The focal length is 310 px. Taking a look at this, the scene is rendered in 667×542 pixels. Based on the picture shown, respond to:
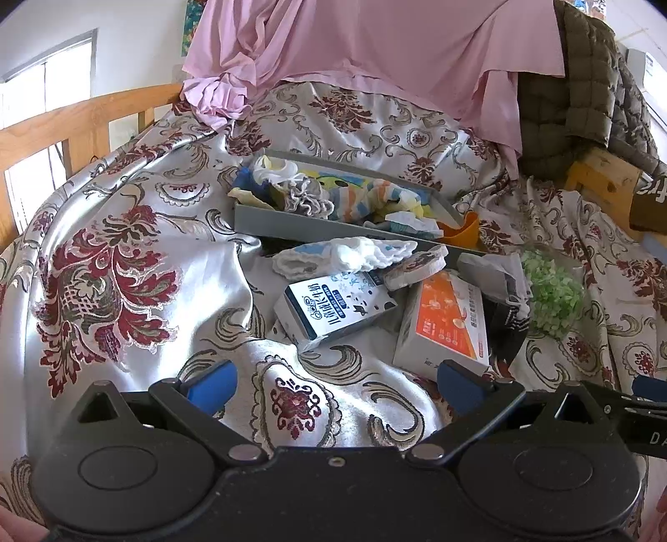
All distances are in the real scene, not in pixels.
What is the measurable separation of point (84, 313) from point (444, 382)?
239 millimetres

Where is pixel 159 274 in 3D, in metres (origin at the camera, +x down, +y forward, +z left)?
(-0.011, 0.218, 0.140)

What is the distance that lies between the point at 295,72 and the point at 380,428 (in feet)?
3.41

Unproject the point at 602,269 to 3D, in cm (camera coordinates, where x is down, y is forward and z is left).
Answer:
(-3.4, 39.7, -46.2)

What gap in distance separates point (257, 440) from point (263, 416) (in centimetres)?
1.7

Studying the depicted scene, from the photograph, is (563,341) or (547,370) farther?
(563,341)

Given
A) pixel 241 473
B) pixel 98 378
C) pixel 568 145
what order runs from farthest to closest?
pixel 568 145 > pixel 98 378 > pixel 241 473

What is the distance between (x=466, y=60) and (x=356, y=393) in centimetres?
114.3

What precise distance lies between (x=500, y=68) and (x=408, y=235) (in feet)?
2.40

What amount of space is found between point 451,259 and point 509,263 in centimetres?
8.6

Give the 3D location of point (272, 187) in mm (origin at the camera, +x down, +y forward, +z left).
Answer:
(-115, 338, 74)

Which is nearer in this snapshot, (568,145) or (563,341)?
(563,341)

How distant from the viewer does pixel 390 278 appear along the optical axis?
315mm

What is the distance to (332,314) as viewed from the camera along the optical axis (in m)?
0.27

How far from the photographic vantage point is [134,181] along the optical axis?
298 mm

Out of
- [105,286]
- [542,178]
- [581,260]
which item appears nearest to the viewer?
[105,286]

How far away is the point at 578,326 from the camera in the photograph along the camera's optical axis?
1.119 feet

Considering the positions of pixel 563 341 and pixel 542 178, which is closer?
pixel 563 341

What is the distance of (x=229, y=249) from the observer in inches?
10.66

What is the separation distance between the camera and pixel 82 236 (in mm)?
210

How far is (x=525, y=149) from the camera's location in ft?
2.35

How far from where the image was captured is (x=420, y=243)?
0.38 meters

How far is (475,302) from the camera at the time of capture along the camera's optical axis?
1.029 ft
